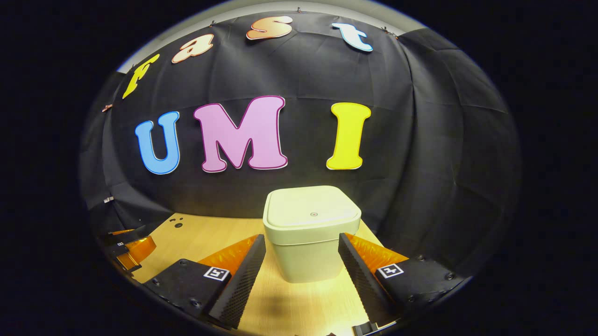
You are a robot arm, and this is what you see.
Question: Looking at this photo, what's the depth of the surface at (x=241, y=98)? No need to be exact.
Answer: 44 centimetres

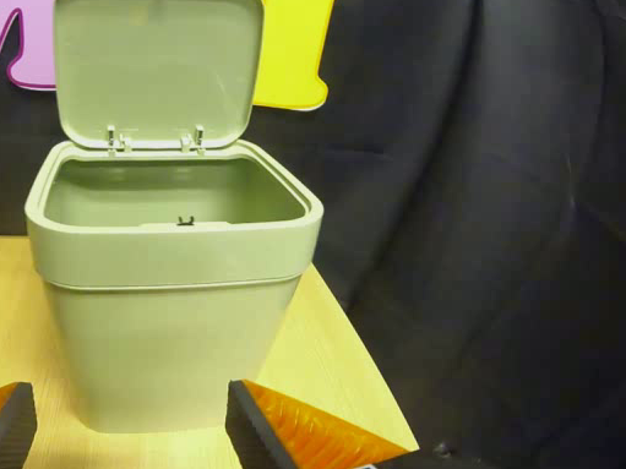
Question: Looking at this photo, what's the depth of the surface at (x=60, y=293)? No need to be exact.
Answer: 20 centimetres

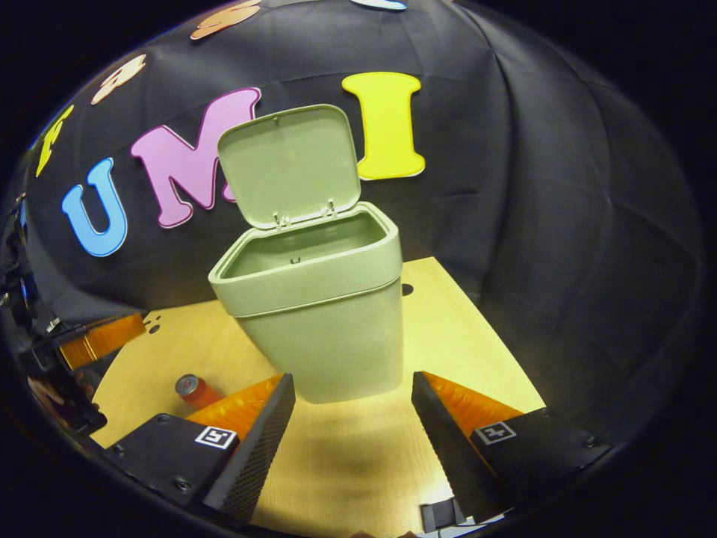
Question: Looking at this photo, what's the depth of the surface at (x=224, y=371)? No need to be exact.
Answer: 43 centimetres

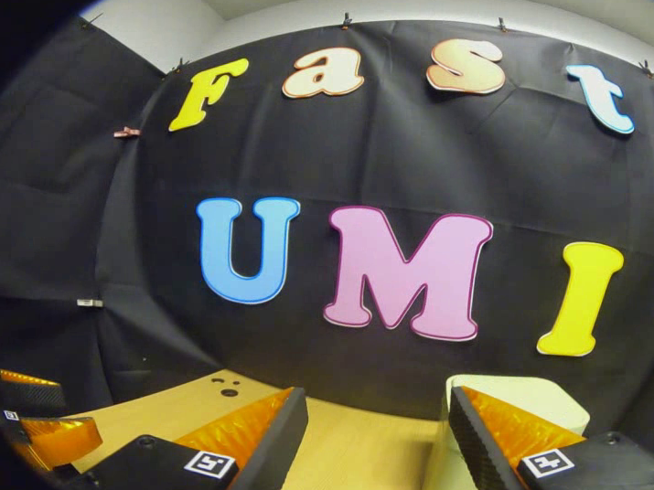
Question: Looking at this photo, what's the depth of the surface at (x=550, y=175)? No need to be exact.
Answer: 47 centimetres

